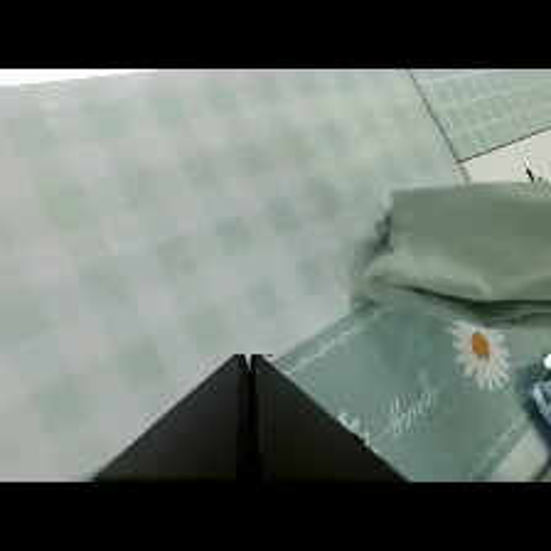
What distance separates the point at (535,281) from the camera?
Somewhere near 55.5 cm.
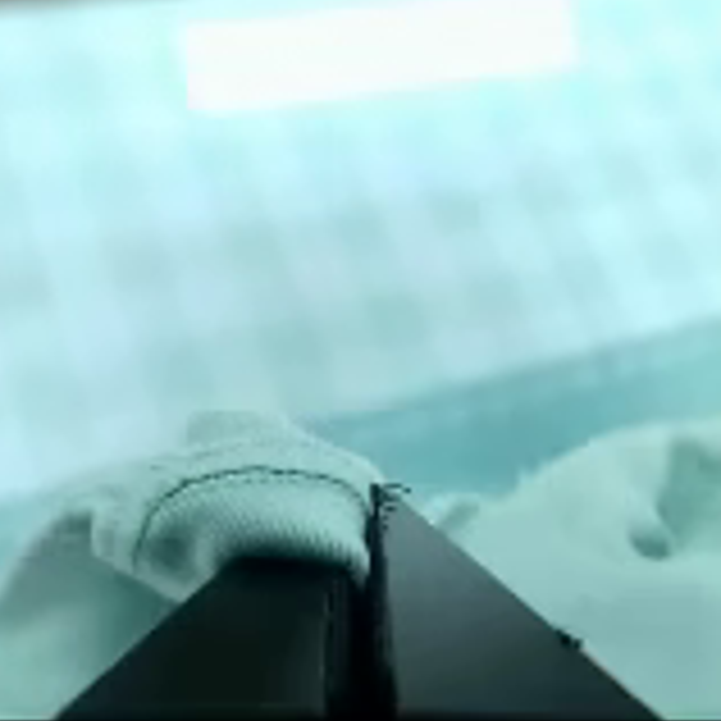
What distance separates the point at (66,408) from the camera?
Somewhere near 64.2 cm.
